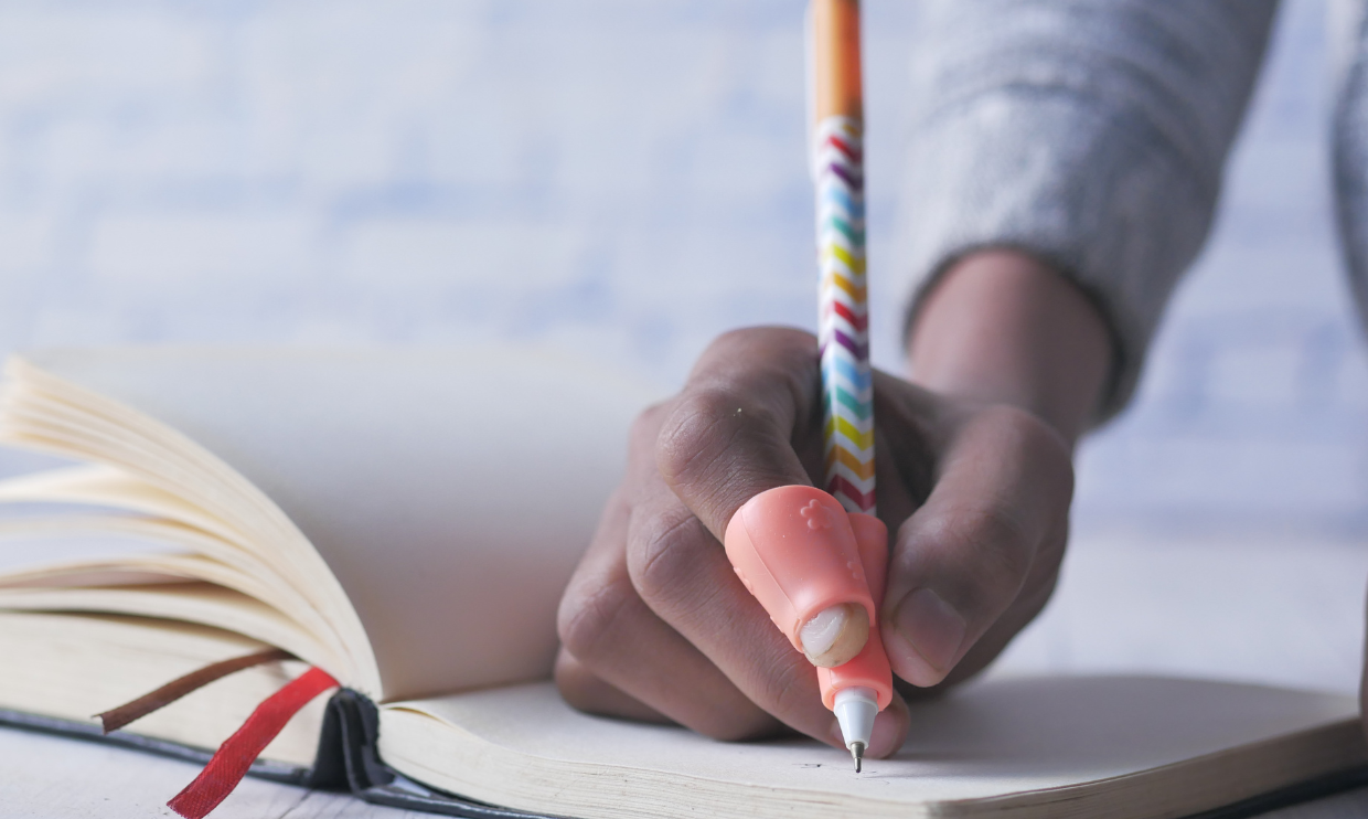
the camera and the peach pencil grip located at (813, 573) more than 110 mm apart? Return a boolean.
true
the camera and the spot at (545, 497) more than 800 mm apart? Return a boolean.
false
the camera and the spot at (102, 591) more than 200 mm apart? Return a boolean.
true
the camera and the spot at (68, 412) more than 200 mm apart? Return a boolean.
true
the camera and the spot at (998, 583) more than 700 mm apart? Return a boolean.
false
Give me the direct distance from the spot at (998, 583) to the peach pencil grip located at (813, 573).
It comes to 4.1 cm.
